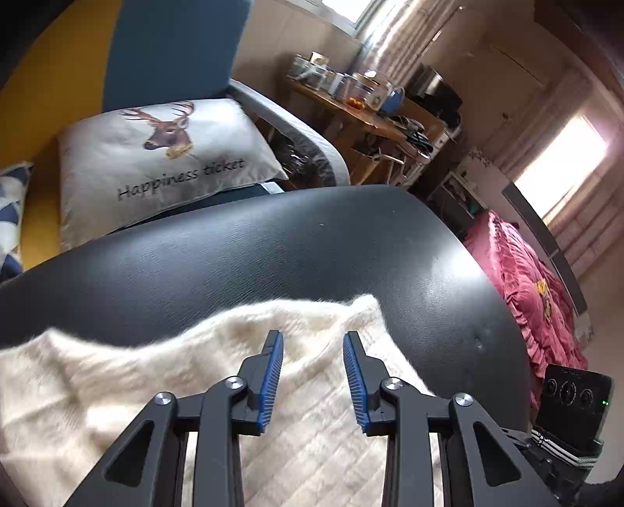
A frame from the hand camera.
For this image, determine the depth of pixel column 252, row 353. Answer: That's 130 mm.
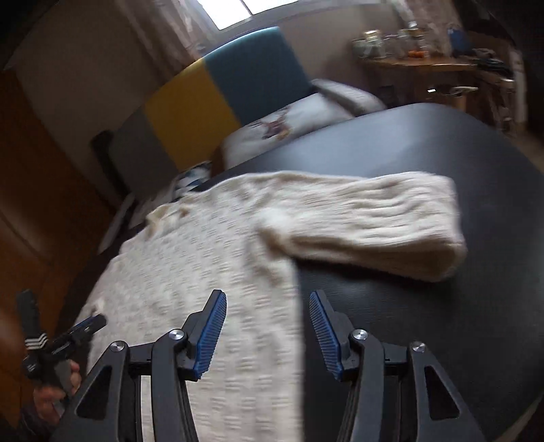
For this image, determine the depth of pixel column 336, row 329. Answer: That's 80 mm.
